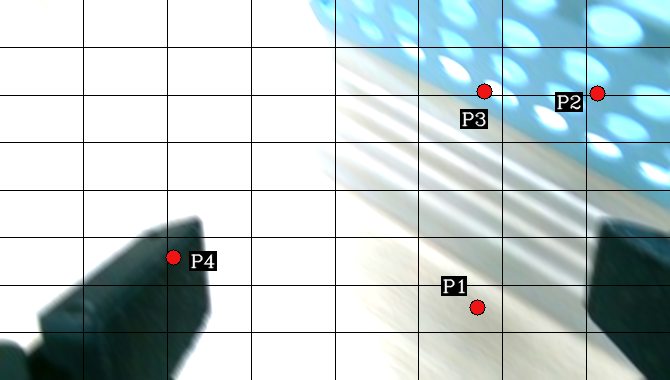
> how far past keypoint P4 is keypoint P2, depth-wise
22 mm
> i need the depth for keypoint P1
135 mm
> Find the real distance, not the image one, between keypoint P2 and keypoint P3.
38 mm
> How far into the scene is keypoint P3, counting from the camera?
129 mm
